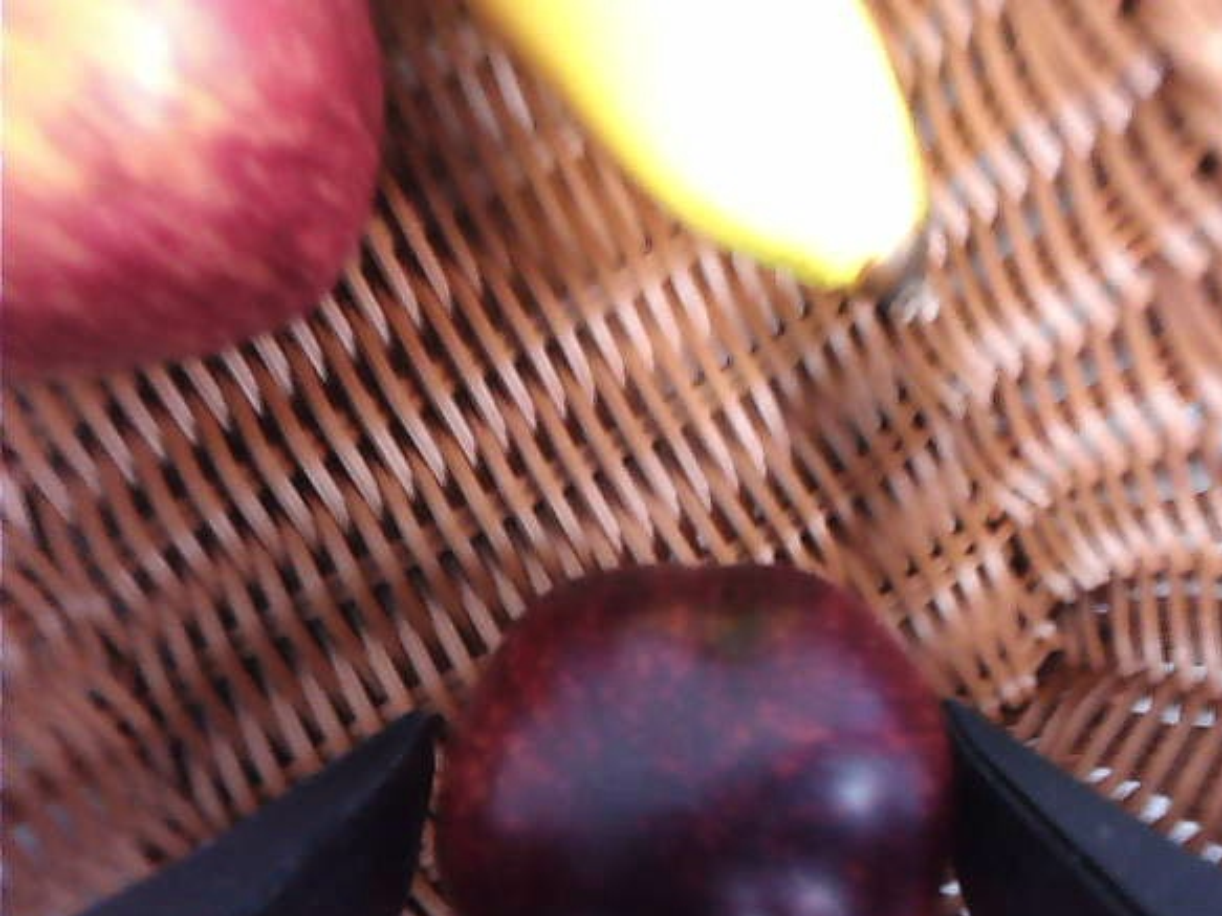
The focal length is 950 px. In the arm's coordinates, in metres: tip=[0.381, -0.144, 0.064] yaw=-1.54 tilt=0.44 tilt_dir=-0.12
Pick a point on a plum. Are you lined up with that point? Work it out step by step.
Plum: at (692, 797)
Spot straight below the gripper: (693, 733)
Error right in the image ≈ -0.002 m
Error up in the image ≈ -0.001 m
Image right, in the arm's axes = (cos(yaw), sin(yaw)) = (cos(-1.54), sin(-1.54)) = (0.031, -1.000)
Image up, in the arm's axes = (-sin(yaw), cos(yaw)) = (1.000, 0.031)
Move = error right × image right + error up × image up = -0.002 × (0.031, -1.000) + (-0.001) × (1.000, 0.031) = (-0.001, 0.002) m
Goal = tip + move = (0.381, -0.144) + (-0.001, 0.002) = (0.380, -0.142) m
Distance to move = √((-0.001)² + 0.002²) = 0.002 m
Lined up (within 0.02 m)? 0.002 < 0.02, so yes
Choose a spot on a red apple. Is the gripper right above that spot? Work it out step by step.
Red apple: at (170, 170)
Spot straight below the gripper: (693, 733)
Error right in the image ≈ -0.050 m
Error up in the image ≈ 0.058 m
Image right, in the arm's axes = (cos(yaw), sin(yaw)) = (cos(-1.54), sin(-1.54)) = (0.031, -1.000)
Image up, in the arm's axes = (-sin(yaw), cos(yaw)) = (1.000, 0.031)
Move = error right × image right + error up × image up = -0.050 × (0.031, -1.000) + 0.058 × (1.000, 0.031) = (0.056, 0.052) m
Goal = tip + move = (0.381, -0.144) + (0.056, 0.052) = (0.437, -0.092) m
Distance to move = √(0.056² + 0.052²) = 0.076 m
Lined up (within 0.02 m)? 0.076 ≥ 0.02, so no
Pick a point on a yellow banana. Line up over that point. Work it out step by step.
Yellow banana: at (734, 116)
Spot straight below the gripper: (693, 733)
Error right in the image ≈ 0.004 m
Error up in the image ≈ 0.074 m
Image right, in the arm's axes = (cos(yaw), sin(yaw)) = (cos(-1.54), sin(-1.54)) = (0.031, -1.000)
Image up, in the arm's axes = (-sin(yaw), cos(yaw)) = (1.000, 0.031)
Move = error right × image right + error up × image up = 0.004 × (0.031, -1.000) + 0.074 × (1.000, 0.031) = (0.074, -0.002) m
Goal = tip + move = (0.381, -0.144) + (0.074, -0.002) = (0.455, -0.146) m
Distance to move = √(0.074² + (-0.002)²) = 0.074 m
Already lined up (within 0.02 m)? 0.074 ≥ 0.02, so no
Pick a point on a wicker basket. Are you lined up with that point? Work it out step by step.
Wicker basket: at (631, 441)
Spot straight below the gripper: (693, 733)
Error right in the image ≈ -0.008 m
Error up in the image ≈ 0.041 m
Image right, in the arm's axes = (cos(yaw), sin(yaw)) = (cos(-1.54), sin(-1.54)) = (0.031, -1.000)
Image up, in the arm's axes = (-sin(yaw), cos(yaw)) = (1.000, 0.031)
Move = error right × image right + error up × image up = -0.008 × (0.031, -1.000) + 0.041 × (1.000, 0.031) = (0.041, 0.009) m
Goal = tip + move = (0.381, -0.144) + (0.041, 0.009) = (0.422, -0.135) m
Distance to move = √(0.041² + 0.009²) = 0.042 m
Lined up (within 0.02 m)? 0.042 ≥ 0.02, so no
